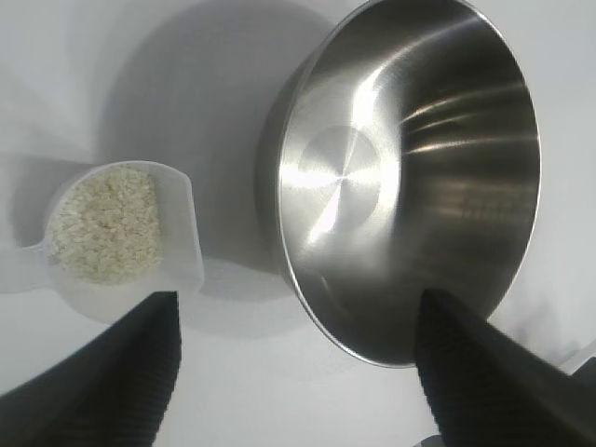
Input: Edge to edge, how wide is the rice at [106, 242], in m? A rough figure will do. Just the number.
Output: 0.05
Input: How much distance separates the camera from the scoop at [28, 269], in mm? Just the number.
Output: 250
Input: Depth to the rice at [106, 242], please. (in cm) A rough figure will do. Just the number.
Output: 23
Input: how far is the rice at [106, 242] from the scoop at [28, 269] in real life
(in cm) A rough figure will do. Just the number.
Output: 5
